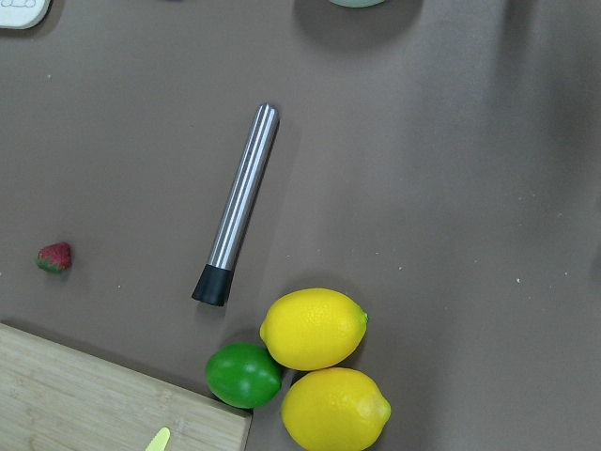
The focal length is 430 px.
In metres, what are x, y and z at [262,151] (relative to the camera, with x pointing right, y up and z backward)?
(-0.039, 0.072, -0.433)

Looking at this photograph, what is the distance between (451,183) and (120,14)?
0.442 metres

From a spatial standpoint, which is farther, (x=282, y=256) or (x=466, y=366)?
(x=282, y=256)

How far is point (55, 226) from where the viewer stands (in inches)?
19.74

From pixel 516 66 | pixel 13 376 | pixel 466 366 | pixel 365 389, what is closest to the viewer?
pixel 365 389

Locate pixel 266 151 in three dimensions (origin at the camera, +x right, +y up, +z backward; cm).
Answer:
(-3.6, 7.3, -43.7)

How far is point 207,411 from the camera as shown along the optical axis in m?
0.401

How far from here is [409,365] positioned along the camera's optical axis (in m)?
0.379

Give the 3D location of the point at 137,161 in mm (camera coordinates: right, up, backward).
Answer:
(-184, 71, -488)

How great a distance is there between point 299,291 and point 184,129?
231 millimetres

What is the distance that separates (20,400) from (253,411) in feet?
0.845

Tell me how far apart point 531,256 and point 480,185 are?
0.243 feet

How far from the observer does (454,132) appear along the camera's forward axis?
15.89 inches

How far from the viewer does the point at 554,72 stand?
15.33 inches

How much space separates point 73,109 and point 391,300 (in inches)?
17.07

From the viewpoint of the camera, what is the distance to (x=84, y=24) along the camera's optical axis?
545 mm

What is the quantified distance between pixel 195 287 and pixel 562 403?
329 millimetres

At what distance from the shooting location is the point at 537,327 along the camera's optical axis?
0.359 meters

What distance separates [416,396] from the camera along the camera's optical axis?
37.3cm

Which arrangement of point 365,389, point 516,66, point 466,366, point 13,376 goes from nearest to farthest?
1. point 365,389
2. point 466,366
3. point 516,66
4. point 13,376

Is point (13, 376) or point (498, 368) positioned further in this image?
point (13, 376)

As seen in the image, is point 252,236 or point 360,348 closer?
point 360,348

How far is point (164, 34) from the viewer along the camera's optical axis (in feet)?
1.669
